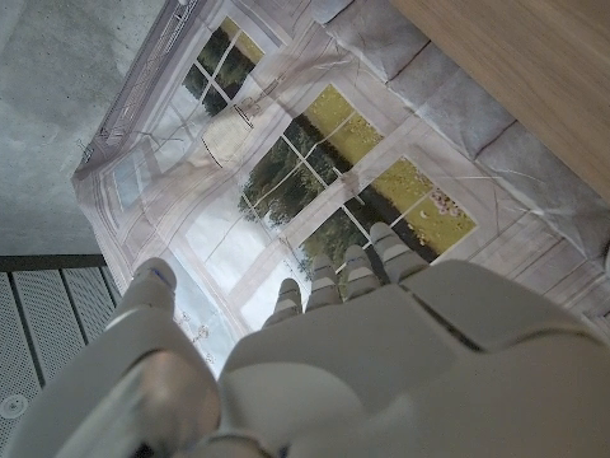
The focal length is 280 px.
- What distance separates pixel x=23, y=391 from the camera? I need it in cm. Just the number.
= 90.0
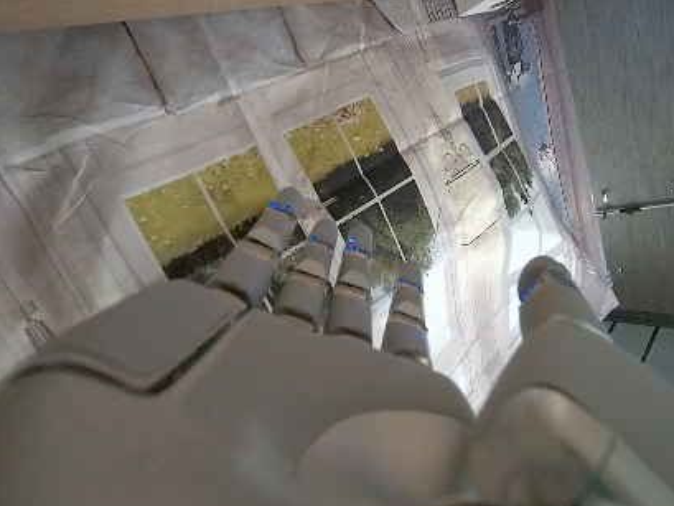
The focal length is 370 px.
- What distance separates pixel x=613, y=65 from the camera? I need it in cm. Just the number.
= 153.1
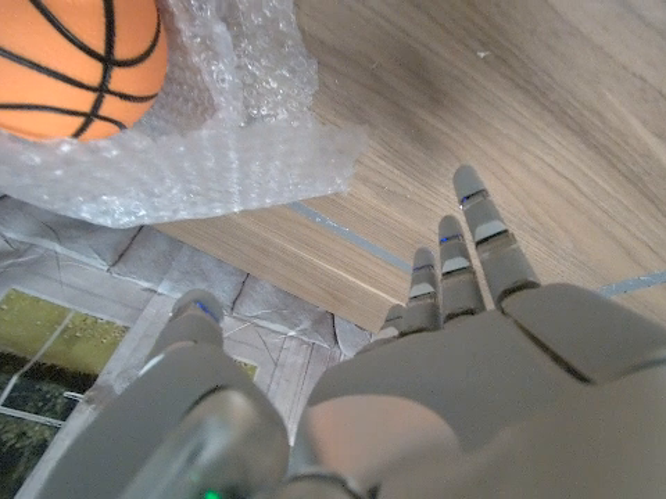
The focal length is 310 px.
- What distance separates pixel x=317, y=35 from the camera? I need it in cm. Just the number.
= 19.5
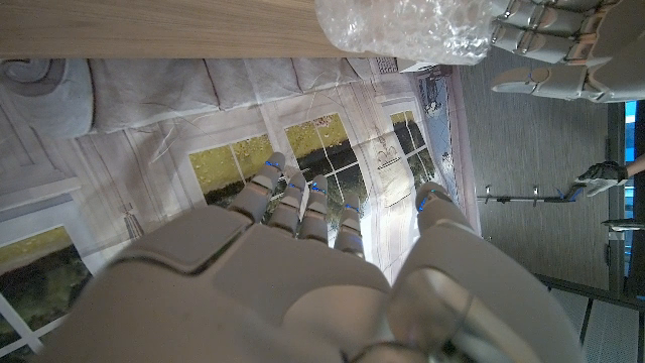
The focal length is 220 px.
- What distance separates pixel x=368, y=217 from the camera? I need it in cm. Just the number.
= 58.3
